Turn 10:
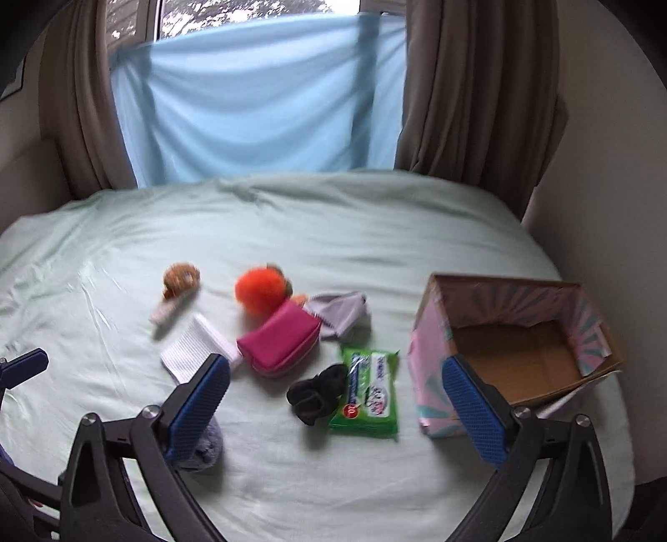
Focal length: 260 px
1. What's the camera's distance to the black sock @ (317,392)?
259 mm
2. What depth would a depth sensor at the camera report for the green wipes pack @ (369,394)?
270 mm
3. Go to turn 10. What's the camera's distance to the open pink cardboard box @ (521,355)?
312 mm
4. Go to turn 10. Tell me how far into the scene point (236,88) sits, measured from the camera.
702 mm
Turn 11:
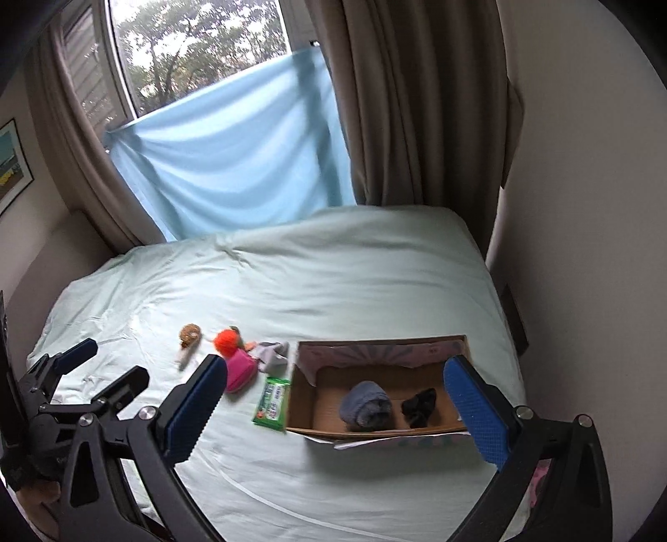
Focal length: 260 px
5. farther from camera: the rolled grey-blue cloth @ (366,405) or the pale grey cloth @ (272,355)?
the pale grey cloth
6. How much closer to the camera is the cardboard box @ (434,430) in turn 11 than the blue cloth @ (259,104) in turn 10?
436 mm
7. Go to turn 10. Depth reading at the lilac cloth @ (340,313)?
354 mm
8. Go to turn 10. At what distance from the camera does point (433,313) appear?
268 mm
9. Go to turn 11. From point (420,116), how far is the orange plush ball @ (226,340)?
850 mm
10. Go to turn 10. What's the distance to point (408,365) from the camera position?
320 mm
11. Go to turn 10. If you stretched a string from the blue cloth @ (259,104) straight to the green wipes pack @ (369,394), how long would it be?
991 mm
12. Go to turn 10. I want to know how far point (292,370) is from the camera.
313 mm
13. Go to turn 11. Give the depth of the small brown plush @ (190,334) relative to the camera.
627 mm
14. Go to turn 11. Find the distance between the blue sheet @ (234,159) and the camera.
974 mm
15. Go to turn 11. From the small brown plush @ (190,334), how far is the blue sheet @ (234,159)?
777 mm
